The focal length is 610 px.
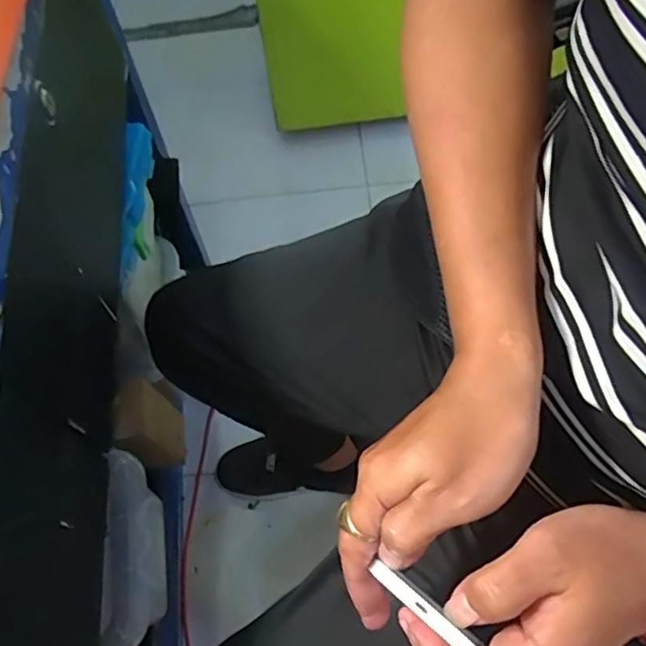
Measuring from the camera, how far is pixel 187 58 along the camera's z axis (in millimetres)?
1431

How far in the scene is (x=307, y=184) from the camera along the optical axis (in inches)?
55.56

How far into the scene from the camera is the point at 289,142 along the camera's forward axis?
1399mm

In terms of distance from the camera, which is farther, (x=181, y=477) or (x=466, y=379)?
(x=181, y=477)

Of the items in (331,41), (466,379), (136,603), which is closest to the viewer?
(466,379)

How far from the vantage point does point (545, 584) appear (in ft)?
0.85

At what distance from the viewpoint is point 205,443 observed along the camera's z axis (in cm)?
105.7

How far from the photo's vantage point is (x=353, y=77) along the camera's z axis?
4.550 feet

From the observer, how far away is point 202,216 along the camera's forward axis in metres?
1.32

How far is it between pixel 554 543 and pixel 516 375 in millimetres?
79

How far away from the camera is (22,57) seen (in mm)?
436

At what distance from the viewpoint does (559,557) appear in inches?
10.36

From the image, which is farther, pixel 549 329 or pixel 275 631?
pixel 275 631

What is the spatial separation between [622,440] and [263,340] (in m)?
0.34

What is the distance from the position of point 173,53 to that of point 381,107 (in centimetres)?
51.0

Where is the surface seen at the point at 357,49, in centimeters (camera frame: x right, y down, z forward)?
(7.3, -58.8, 135.4)

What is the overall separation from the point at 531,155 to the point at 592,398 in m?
0.14

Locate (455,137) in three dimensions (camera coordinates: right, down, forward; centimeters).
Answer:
(7.2, -10.0, 34.1)

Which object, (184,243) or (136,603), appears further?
(184,243)

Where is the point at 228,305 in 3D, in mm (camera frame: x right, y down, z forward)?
(-91, -16, 587)

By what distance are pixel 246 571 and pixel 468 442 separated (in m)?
0.90

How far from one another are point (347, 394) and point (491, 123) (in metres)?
0.29

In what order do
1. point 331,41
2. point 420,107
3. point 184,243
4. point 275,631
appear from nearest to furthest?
point 420,107 < point 275,631 < point 184,243 < point 331,41
